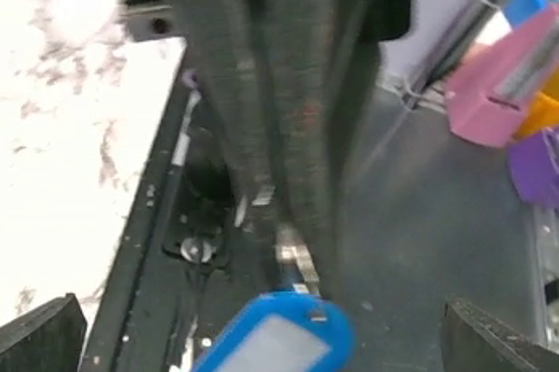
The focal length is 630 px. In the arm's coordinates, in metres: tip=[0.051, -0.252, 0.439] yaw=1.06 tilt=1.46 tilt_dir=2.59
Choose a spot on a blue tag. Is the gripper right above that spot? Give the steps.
Blue tag: pixel (287, 340)
Going straight down, the gripper lands at: (259, 314)
Gap right in the image ≈ -0.002 m
Gap up in the image ≈ -0.016 m
Image right, in the arm's axes = (cos(yaw), sin(yaw)) = (cos(1.06), sin(1.06)) = (0.489, 0.872)
Image up, in the arm's axes = (-sin(yaw), cos(yaw)) = (-0.872, 0.489)
Move = gap right × image right + gap up × image up = -0.002 × (0.489, 0.872) + (-0.016) × (-0.872, 0.489) = (0.013, -0.010) m
Goal = tip + move = (0.051, -0.252) + (0.013, -0.010) = (0.064, -0.262) m
Length of the move = √(0.013² + (-0.010)²) = 0.016 m
Lined up (within 0.02 m)? 0.016 < 0.02, so yes
